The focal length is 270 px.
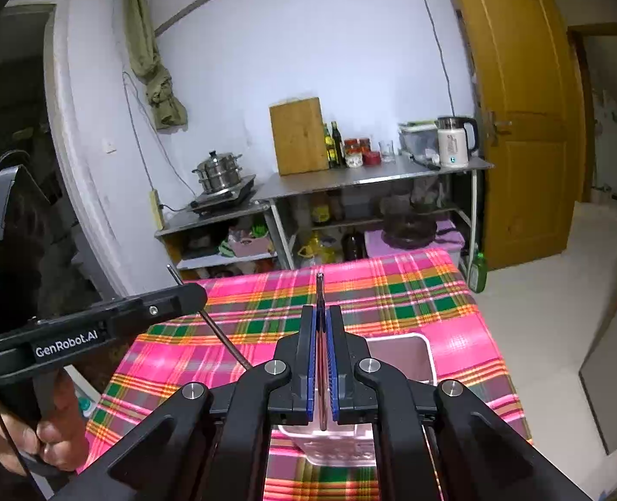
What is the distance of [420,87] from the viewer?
126.6cm

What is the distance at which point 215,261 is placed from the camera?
1467mm

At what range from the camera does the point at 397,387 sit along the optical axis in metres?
0.068

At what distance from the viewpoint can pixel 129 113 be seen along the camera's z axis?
1.137 meters

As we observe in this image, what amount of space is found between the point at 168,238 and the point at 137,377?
1190 millimetres

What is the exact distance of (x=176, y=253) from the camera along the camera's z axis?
1525mm

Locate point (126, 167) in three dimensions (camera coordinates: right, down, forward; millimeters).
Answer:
(-1009, -452, 1159)

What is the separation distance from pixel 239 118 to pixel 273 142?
0.287 metres

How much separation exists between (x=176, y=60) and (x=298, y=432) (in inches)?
79.91

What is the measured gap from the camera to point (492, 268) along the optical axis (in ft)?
4.538

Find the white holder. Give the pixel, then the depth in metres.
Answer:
[422,359], 0.237 metres

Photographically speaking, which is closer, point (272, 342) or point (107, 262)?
point (272, 342)

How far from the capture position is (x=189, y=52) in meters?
1.268

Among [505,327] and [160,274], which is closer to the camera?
[505,327]

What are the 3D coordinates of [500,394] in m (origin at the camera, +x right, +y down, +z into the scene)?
(0.258, 0.198, 0.250)

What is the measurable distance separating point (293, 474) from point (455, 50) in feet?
6.409

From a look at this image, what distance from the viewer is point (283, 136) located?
150.1 centimetres

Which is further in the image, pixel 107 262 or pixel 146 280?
pixel 146 280
